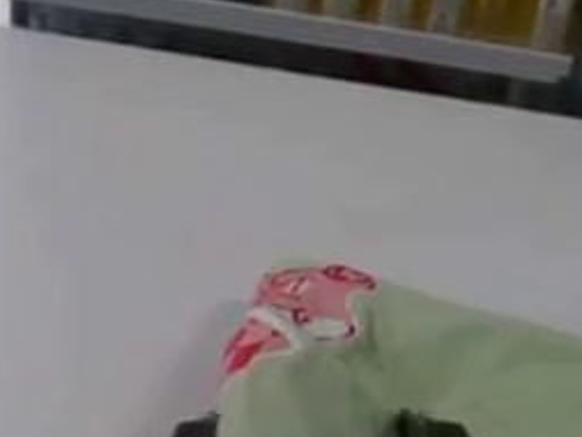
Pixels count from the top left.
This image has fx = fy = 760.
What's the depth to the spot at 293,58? approximately 128 centimetres
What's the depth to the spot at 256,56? approximately 129 centimetres
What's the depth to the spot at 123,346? approximately 27 centimetres
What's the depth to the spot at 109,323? approximately 28 centimetres
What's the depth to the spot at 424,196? approximately 42 centimetres
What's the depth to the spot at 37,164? approximately 39 centimetres
